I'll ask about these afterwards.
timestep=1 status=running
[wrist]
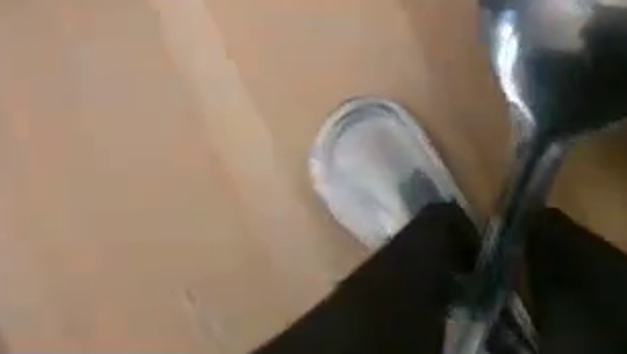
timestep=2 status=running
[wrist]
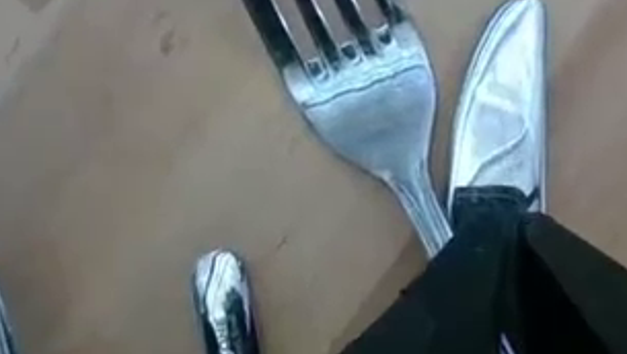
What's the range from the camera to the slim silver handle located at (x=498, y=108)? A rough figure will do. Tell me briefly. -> Depth: 126 mm.
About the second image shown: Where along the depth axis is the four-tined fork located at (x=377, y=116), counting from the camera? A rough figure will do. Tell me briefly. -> Somewhere near 131 mm.
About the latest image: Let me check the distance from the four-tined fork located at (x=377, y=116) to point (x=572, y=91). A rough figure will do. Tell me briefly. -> approx 40 mm
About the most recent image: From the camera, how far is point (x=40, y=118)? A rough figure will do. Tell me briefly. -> Estimated at 148 mm.
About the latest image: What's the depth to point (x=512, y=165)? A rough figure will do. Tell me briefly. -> Approximately 124 mm.
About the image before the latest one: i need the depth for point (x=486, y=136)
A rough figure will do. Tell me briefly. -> Roughly 110 mm.
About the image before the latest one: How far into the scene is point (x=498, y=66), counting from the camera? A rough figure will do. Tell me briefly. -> Looks like 88 mm.
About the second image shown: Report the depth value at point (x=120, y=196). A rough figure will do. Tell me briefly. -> Maybe 143 mm.
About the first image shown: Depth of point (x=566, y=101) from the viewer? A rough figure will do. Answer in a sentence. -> The camera is 82 mm from point (x=566, y=101).
